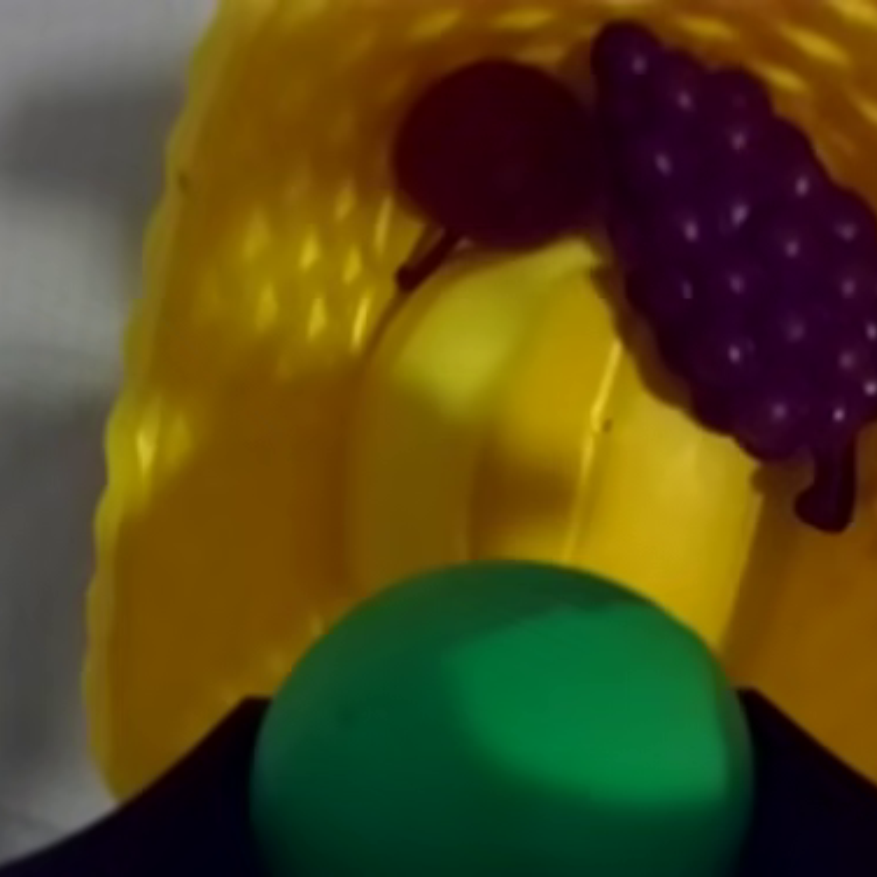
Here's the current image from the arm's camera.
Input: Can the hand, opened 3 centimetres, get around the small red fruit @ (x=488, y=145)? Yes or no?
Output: no
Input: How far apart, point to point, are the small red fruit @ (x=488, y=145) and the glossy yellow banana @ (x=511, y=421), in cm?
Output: roughly 7.1 centimetres
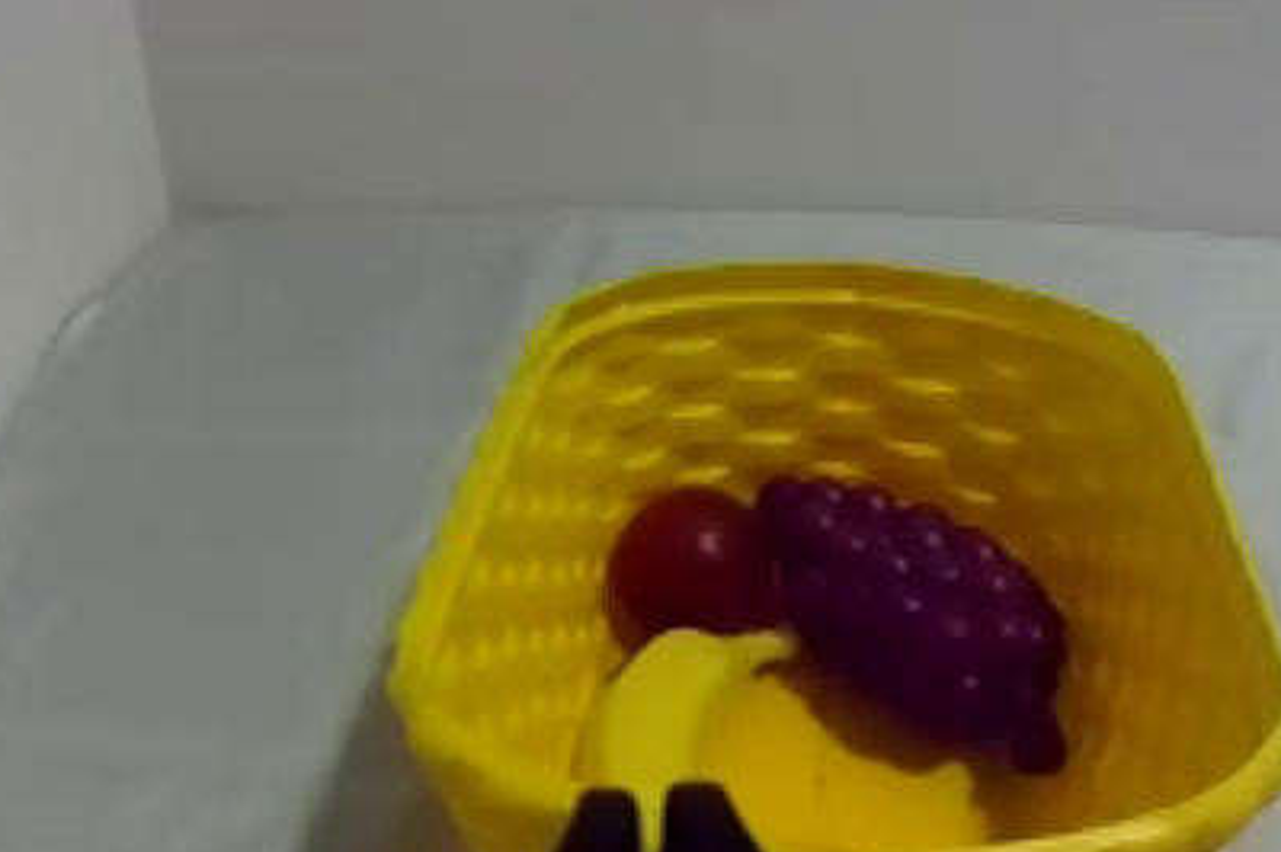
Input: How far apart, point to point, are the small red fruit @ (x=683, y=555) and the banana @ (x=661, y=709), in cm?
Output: roughly 5.6 centimetres
